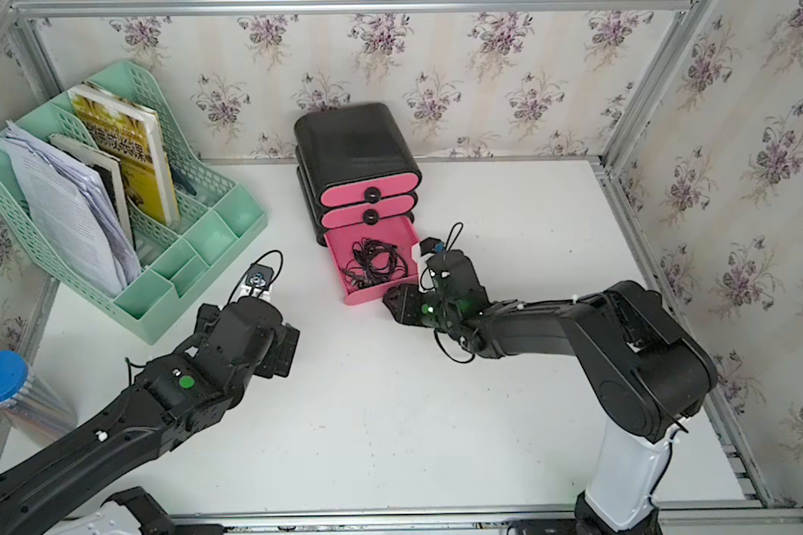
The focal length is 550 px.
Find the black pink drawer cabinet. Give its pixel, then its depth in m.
(356, 166), 0.979 m
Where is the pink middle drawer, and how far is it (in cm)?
(370, 213), 101.4 cm
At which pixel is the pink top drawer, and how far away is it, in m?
(369, 191), 0.969 m
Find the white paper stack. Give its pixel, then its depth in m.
(100, 246), 0.876 m
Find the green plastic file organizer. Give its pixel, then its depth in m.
(181, 261), 0.991 m
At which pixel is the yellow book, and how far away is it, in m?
(126, 129), 0.941 m
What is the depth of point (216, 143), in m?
1.24
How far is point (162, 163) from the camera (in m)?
0.99
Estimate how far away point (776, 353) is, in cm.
84.1
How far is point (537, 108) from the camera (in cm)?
118.6
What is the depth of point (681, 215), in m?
1.06
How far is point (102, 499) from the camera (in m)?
0.50
